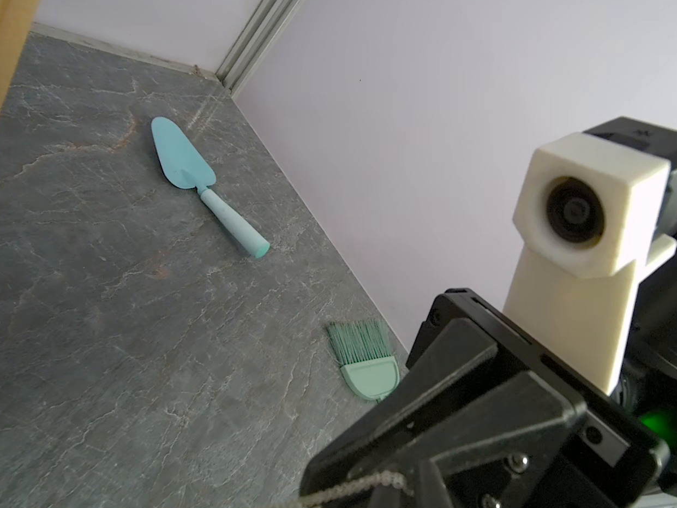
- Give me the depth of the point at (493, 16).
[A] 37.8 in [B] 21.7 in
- B
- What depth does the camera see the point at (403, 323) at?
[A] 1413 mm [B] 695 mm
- B
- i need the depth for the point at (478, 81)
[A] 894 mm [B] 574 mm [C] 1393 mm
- B
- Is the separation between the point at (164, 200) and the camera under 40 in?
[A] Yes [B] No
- A
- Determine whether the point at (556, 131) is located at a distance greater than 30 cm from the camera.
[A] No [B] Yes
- B
